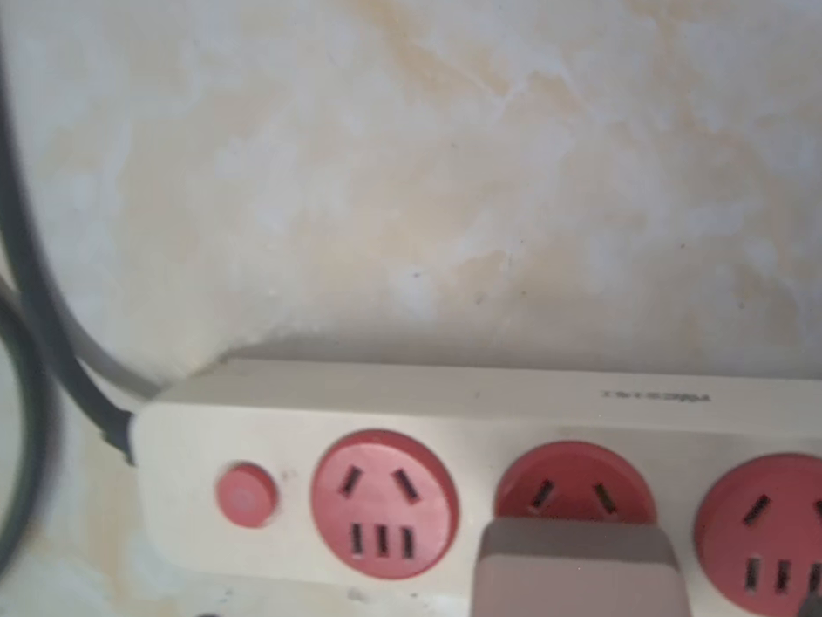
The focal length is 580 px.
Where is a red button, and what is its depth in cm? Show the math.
Pixel: (245, 490)
Endpoints: (224, 473), (269, 518)
Size in the image = sqrt((269 - 224)^2 + (518 - 473)^2) = 64 px
True size: about 1.6 cm
Distance from the camera = focal length * true size / size in the image = 580 * 1.6 / 64 = 14.5 cm
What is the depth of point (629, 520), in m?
0.132
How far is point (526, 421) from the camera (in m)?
0.137
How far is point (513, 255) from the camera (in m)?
0.156
